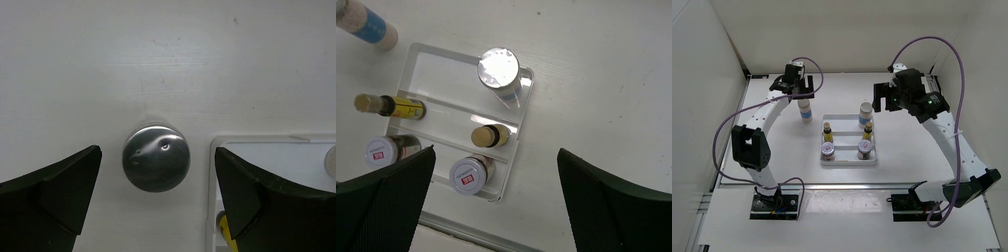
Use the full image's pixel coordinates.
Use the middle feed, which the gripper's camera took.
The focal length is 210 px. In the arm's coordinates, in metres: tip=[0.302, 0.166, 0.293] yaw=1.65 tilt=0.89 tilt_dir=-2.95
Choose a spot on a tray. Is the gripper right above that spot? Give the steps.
Tray: pixel (497, 174)
Spot straight below the gripper: (517, 137)
Gap right in the picture ≈ -0.043 m
Gap up in the picture ≈ -0.081 m
Picture right, in the arm's axes = (cos(yaw), sin(yaw)) = (cos(1.65), sin(1.65)) = (-0.079, 0.997)
Picture up, in the arm's axes = (-sin(yaw), cos(yaw)) = (-0.997, -0.079)
Move = gap right · picture right + gap up · picture up = -0.043 · (-0.079, 0.997) + (-0.081) · (-0.997, -0.079) = (0.084, -0.036) m
New position = tip + move = (0.302, 0.166) + (0.084, -0.036) = (0.386, 0.130) m
Distance to move = √(0.084² + (-0.036)²) = 0.091 m
Lined up (within 0.02 m)? 0.091 ≥ 0.02, so no
